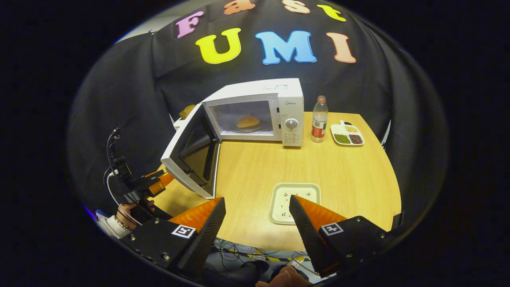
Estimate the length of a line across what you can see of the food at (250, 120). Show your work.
Real span ~ 10.9 cm
Opposite edges: (236, 124), (258, 119)
Span in pixels = sqrt((258 - 236)**2 + (124 - 119)**2) = 23 px
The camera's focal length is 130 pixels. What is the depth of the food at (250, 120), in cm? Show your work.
Depth = focal length * real span / span in pixels = 130 * 10.9 / 23 = 61.6 cm
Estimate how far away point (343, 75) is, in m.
0.530
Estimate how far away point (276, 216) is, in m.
0.310
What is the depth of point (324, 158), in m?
0.430
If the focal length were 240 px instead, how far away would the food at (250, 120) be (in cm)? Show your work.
Depth = focal length * real span / span in pixels = 240 * 10.9 / 23 = 113.7 cm
